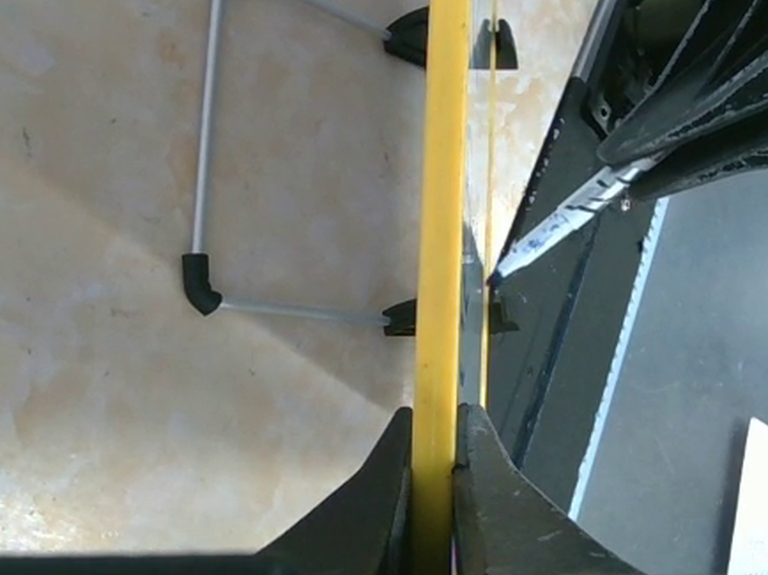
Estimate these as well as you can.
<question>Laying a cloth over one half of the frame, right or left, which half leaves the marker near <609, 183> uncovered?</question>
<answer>left</answer>
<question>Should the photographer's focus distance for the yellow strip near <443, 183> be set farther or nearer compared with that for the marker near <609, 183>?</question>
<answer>nearer</answer>
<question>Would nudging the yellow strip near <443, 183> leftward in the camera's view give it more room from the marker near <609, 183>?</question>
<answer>yes</answer>
